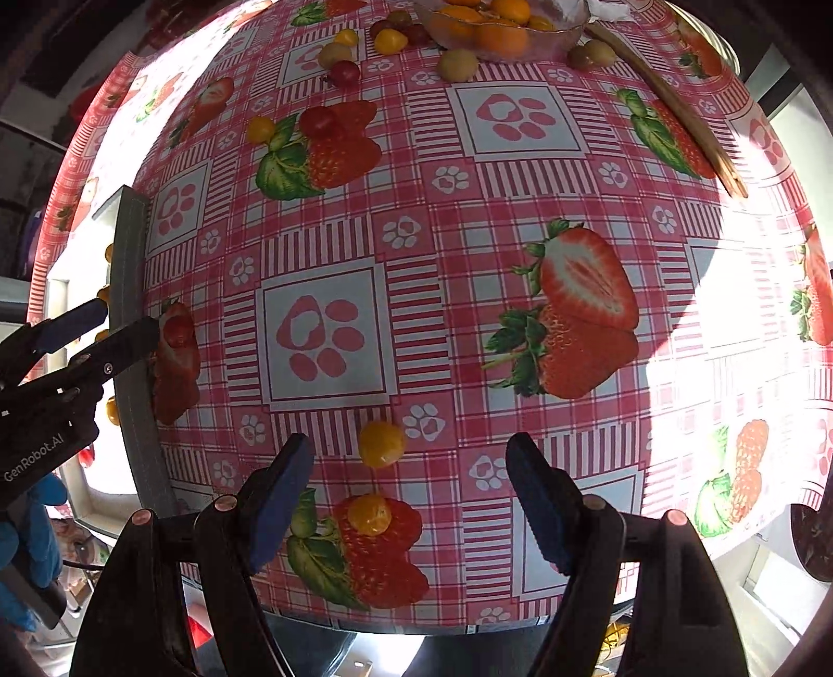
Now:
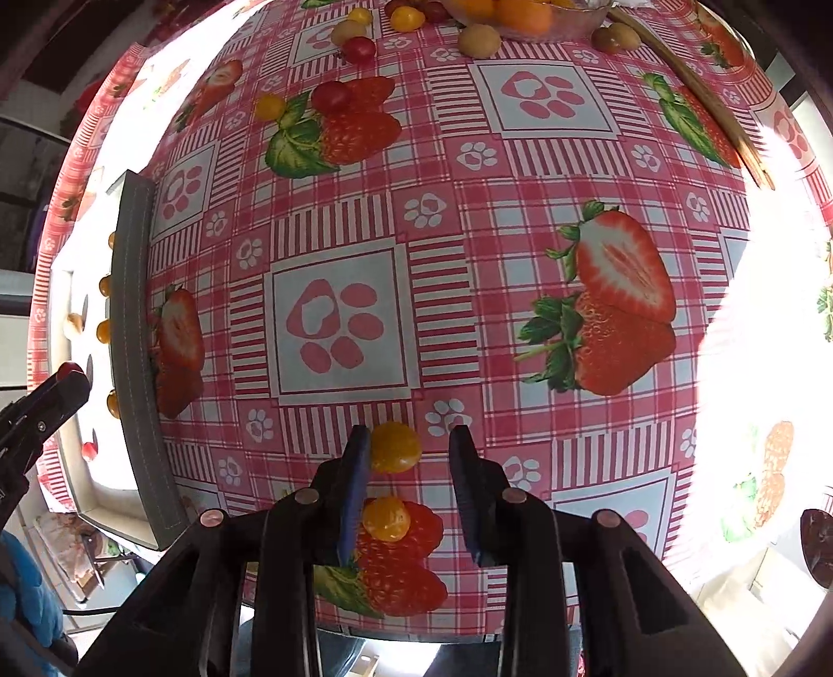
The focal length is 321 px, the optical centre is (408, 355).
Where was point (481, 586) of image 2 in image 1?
[460, 577]
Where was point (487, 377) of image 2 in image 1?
[458, 383]
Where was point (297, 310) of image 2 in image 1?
[286, 324]
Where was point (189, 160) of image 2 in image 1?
[183, 177]
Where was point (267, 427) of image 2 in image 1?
[259, 432]
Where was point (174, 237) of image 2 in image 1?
[169, 253]
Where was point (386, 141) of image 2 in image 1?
[367, 166]
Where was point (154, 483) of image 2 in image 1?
[152, 487]
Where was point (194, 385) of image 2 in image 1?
[191, 393]
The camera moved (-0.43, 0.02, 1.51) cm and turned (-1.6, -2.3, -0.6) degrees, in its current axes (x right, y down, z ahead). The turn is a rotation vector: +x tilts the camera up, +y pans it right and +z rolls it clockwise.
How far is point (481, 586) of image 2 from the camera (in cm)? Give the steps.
Match in image 1: (460, 577)
Lens distortion: too large to triangulate
Estimated depth ≈ 12.8 cm
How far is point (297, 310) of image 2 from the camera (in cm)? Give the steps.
Match in image 1: (286, 324)
Lens distortion: small
Corrected for the turn = (286, 324) rotated by (1.6, 2.3, 0.6) degrees = (301, 314)
Parallax in x = 301 - 297 = 4 px, too small to triangulate
Estimated depth ≈ 14.8 cm
